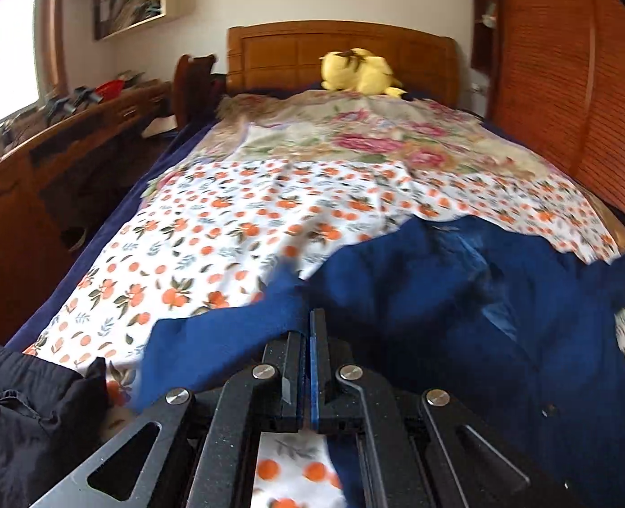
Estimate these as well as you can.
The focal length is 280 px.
<question>Point to an orange-print sheet. Format: JSON</question>
<answer>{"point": [208, 236]}</answer>
